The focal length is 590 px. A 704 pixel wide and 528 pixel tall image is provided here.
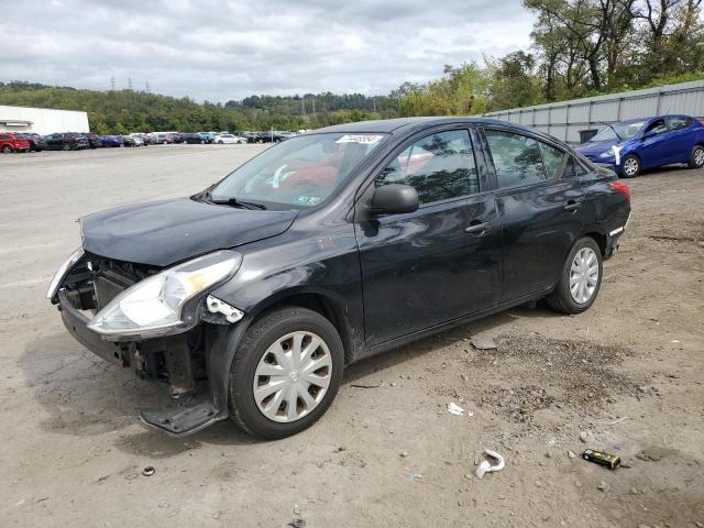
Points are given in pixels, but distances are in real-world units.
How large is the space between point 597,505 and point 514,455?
1.62 ft

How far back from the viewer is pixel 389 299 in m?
3.69

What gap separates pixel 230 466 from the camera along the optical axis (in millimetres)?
3068

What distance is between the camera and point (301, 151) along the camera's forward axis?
4.36m

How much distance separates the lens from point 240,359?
9.92ft

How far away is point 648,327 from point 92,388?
14.1 ft

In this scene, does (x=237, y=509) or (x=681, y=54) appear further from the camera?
(x=681, y=54)

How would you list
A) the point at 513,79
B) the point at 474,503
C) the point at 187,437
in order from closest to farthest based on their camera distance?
the point at 474,503 → the point at 187,437 → the point at 513,79

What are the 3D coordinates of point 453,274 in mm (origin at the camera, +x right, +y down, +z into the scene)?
(691, 71, 4004)

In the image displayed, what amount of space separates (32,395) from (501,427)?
9.95ft

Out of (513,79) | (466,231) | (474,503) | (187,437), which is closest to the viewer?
(474,503)

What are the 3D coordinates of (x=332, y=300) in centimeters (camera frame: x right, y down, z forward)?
(-11, 21, 342)

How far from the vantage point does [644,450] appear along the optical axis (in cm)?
309

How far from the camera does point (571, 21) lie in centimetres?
4350

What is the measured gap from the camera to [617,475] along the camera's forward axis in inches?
113

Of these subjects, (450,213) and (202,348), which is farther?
(450,213)

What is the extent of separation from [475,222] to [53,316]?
13.1 feet

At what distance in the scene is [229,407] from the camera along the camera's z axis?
3104 millimetres

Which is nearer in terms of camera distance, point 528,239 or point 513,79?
point 528,239

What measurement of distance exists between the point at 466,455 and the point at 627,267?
444cm

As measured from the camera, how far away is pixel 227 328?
3021mm

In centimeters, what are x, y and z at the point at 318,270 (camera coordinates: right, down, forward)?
(-19, 3, 330)

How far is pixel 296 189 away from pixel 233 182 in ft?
2.77
